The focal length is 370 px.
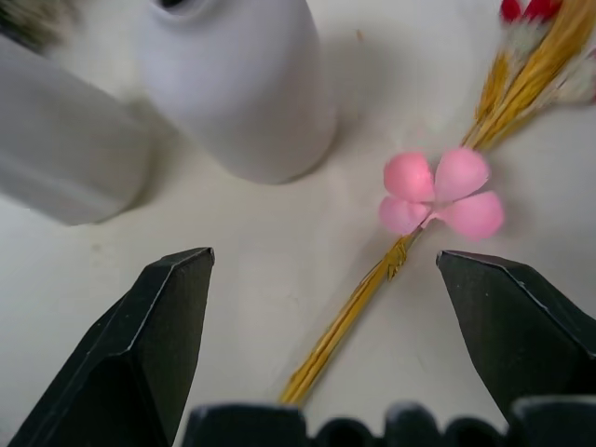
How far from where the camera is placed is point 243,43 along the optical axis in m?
0.12

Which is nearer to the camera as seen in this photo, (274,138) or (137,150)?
(274,138)

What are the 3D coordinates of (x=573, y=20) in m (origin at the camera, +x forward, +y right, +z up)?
(0.157, 0.121, 0.087)

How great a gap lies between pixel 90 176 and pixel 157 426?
15.8 cm

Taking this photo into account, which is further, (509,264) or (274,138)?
(274,138)

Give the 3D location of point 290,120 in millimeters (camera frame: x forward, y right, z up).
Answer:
(148, -1, 41)

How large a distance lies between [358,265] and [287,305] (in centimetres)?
4.2

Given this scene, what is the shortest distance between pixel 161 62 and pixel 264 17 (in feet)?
0.13

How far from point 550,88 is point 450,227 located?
77 millimetres

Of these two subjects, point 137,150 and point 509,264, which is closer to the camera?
point 509,264

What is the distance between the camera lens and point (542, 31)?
0.16 metres

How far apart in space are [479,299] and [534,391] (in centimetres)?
2.2

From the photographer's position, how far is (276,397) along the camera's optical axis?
0.18 metres

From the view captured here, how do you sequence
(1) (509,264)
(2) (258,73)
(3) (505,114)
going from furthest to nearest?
(3) (505,114)
(2) (258,73)
(1) (509,264)

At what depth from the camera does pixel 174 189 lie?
0.22 m

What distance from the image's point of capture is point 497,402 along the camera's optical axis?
76mm

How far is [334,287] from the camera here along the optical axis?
186mm

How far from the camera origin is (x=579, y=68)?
0.536 feet

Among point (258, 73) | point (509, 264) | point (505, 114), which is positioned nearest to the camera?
point (509, 264)

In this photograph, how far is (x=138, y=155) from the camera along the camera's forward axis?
0.20 m

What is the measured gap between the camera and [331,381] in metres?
0.17

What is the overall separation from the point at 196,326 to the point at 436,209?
12.2cm

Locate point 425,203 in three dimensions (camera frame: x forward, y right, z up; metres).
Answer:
(0.166, 0.060, 0.009)
